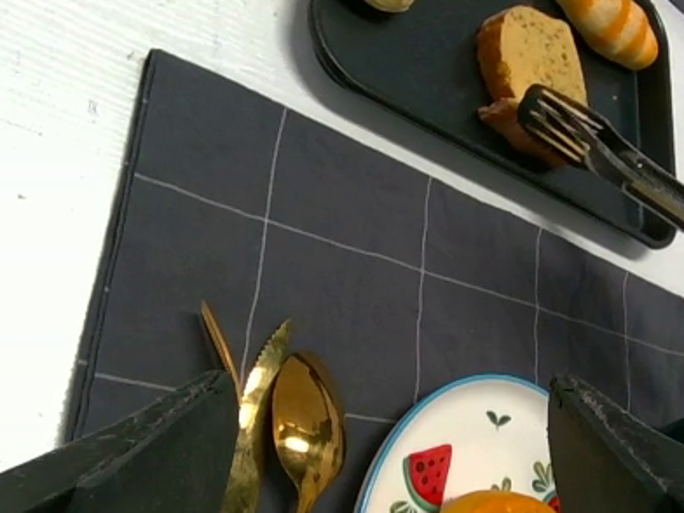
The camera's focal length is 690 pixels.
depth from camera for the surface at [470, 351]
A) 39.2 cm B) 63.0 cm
A)
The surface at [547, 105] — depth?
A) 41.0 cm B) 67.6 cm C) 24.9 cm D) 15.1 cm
A)
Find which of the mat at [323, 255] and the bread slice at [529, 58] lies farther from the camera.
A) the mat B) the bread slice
B)
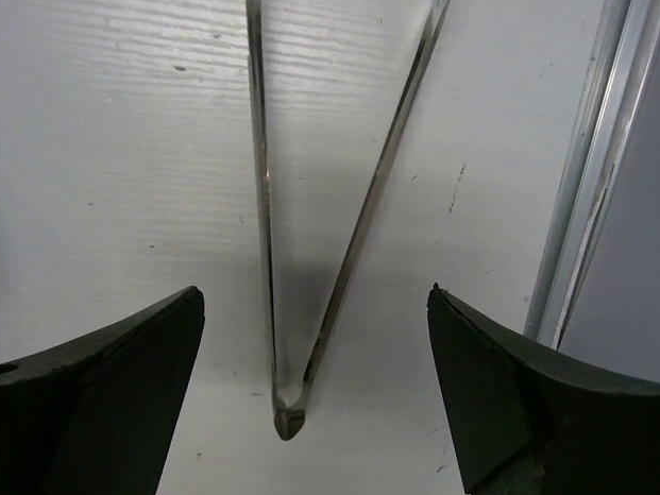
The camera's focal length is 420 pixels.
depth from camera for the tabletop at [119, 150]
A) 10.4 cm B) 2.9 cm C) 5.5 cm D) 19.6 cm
D)
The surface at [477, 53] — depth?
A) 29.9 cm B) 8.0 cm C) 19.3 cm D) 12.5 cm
C)
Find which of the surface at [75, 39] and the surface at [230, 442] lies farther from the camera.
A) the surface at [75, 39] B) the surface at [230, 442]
B)
